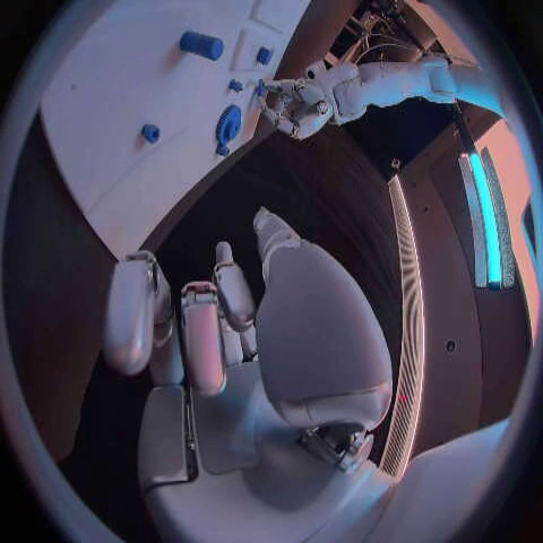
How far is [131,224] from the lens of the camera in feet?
0.470

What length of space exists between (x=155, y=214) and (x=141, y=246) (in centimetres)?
5.1

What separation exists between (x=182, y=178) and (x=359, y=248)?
1.333 meters

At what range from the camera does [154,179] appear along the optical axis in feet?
0.476

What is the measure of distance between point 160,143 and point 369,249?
1552 mm

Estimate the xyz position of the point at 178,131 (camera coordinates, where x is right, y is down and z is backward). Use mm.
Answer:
(-107, -134, -135)

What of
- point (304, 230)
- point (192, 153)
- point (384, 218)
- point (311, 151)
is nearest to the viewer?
point (192, 153)

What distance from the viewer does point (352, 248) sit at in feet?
3.681

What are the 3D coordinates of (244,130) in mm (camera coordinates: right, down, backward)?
(-52, -262, -297)

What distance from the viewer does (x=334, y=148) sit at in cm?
144.5

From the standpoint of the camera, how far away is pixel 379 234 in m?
1.417

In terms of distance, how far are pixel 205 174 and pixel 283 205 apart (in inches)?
27.76

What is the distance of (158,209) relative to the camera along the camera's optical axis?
18.7 centimetres

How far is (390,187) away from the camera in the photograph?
2076 millimetres

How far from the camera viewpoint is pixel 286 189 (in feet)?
3.134

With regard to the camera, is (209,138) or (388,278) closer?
(209,138)

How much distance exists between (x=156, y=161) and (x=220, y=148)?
14.2 cm

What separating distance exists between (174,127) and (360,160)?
2455 millimetres

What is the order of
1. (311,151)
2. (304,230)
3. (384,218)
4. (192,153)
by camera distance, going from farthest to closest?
(384,218) → (311,151) → (304,230) → (192,153)

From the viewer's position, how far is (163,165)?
5.81 inches

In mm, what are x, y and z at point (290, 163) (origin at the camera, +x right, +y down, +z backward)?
(172, -649, -1038)

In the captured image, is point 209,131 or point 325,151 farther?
point 325,151

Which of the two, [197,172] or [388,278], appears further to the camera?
[388,278]
